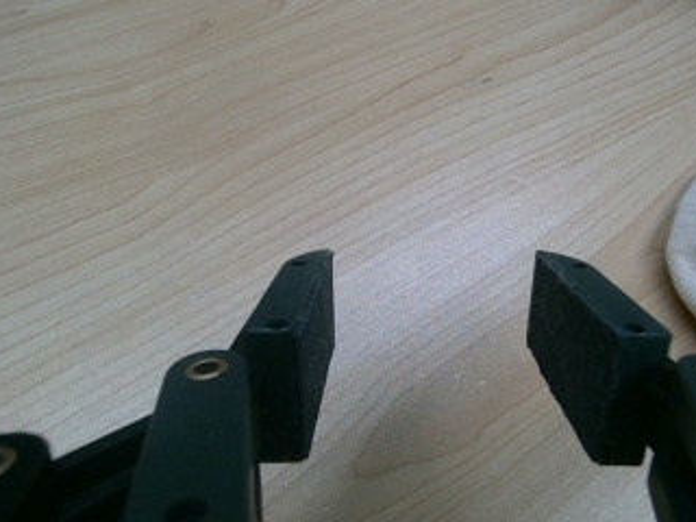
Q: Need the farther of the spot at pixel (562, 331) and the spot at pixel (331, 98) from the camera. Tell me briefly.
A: The spot at pixel (331, 98) sits farther back.
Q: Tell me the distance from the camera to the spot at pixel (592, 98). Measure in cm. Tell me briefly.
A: That's 20.7 cm.
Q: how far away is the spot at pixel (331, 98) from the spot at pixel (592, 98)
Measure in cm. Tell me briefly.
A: Looks like 11.9 cm.
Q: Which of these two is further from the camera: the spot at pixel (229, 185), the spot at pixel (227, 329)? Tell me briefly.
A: The spot at pixel (229, 185) sits farther back.
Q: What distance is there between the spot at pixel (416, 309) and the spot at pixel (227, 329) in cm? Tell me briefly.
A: About 6.0 cm.
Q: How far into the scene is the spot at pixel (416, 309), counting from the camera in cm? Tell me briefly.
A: Roughly 15.2 cm from the viewpoint.
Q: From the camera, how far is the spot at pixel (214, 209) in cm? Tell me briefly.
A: 17.7 cm or so.
